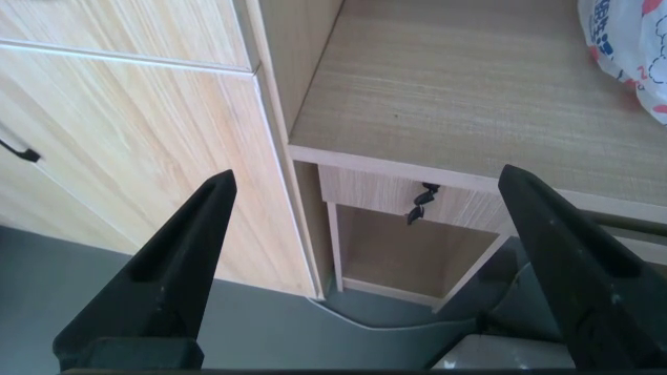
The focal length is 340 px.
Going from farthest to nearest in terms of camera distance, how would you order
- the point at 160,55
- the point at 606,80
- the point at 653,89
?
the point at 606,80
the point at 653,89
the point at 160,55

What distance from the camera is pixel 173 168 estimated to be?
1.495 ft

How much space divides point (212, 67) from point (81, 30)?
0.375 ft

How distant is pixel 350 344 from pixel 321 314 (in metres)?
0.108

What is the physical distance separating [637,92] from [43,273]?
144.4cm

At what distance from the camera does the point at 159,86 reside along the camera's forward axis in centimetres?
32.9

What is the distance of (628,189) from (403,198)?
9.22 inches

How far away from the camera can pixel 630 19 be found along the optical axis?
14.37 inches

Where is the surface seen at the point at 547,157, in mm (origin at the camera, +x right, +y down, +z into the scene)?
(233, -33, 373)

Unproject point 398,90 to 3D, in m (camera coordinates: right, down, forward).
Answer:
(0.081, -0.121, 0.434)

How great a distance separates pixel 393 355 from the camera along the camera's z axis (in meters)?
0.878

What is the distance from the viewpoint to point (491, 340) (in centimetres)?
88.8

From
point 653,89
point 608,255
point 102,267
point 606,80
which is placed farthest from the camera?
point 102,267

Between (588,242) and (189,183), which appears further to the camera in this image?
(189,183)

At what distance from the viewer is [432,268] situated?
2.920ft

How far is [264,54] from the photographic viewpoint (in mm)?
296

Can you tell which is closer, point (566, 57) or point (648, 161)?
point (648, 161)

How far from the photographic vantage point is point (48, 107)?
393 mm

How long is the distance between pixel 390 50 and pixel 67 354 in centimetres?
48.5

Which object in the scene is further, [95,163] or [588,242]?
[95,163]

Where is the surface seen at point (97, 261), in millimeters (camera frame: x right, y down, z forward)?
(-739, 230, 1055)

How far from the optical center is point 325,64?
463 mm

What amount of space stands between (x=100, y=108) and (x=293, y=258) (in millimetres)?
408
